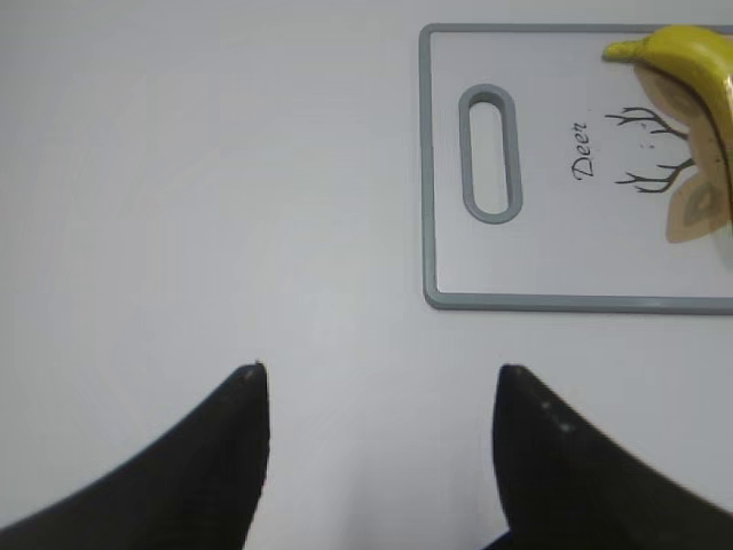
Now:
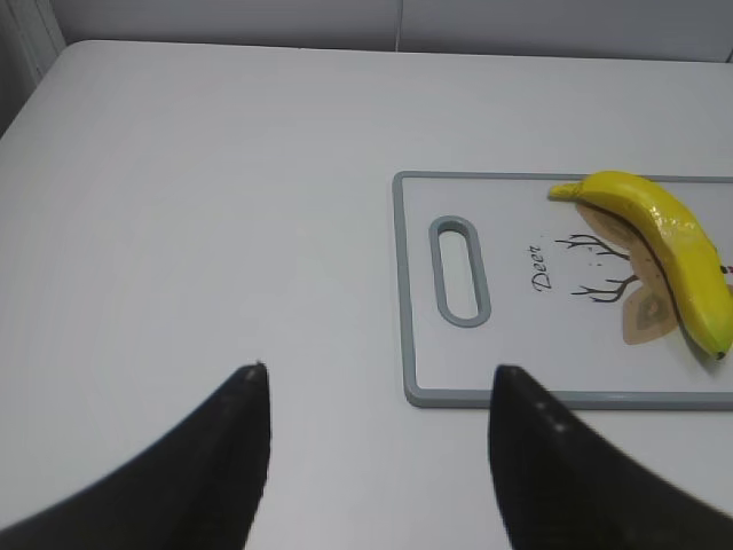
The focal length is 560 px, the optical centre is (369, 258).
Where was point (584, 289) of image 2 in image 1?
[630, 176]
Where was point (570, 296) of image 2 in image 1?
[614, 185]
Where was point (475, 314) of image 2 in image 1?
[505, 208]
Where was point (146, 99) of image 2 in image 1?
out of view
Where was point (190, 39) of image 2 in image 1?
out of view
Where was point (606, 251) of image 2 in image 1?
[662, 129]
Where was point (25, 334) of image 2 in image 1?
[33, 226]
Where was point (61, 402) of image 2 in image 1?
[79, 301]
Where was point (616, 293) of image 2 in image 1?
[666, 182]
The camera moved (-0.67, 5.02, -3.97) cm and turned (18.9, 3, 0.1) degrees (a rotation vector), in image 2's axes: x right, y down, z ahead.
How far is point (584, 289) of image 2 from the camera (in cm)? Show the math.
Match in image 1: (630, 176)
Lens distortion: small
With the camera's turn undone = (630, 176) rotated by (-18.9, -3, -0.1) degrees = (596, 362)
Disparity in y = 362 - 289 = 73 px
Pixels from centre = 362 - 258 = 104 px
Depth = (focal length * move down - pixels from centre * move ahead) / disparity = (560 * 5.02 - 104 * (-3.97)) / 73 = (2811.2 - (-412.88)) / 73 = 3224.08 / 73 = 44.2 cm
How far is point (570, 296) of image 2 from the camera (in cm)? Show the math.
Match in image 1: (614, 185)
Lens distortion: small
With the camera's turn undone = (614, 185) rotated by (-18.9, -3, -0.1) degrees = (582, 371)
Disparity in y = 371 - 296 = 75 px
Pixels from centre = 371 - 258 = 113 px
Depth = (focal length * move down - pixels from centre * move ahead) / disparity = (560 * 5.02 - 113 * (-3.97)) / 75 = (2811.2 - (-448.61)) / 75 = 3259.81 / 75 = 43.5 cm
